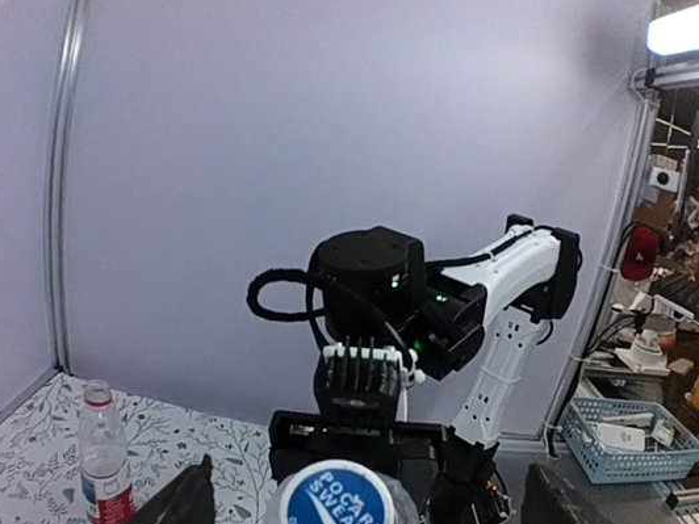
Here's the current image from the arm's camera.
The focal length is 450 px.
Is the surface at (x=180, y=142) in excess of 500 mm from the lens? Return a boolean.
true
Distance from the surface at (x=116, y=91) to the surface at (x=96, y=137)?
90 mm
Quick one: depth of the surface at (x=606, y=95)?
658 mm
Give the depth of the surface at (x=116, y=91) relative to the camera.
681 mm
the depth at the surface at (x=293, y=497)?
102 mm
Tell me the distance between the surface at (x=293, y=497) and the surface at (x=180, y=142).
708 mm
